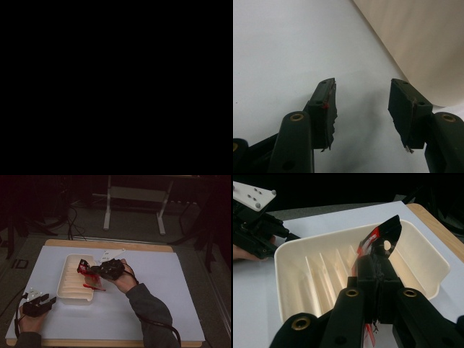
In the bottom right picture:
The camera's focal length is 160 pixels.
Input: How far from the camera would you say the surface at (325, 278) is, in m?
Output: 0.304m
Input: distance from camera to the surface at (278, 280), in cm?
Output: 20.1cm
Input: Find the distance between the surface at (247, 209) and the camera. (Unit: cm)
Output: 23.9cm
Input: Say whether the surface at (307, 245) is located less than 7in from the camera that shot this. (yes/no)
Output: No
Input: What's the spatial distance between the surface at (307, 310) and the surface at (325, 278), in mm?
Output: 66mm
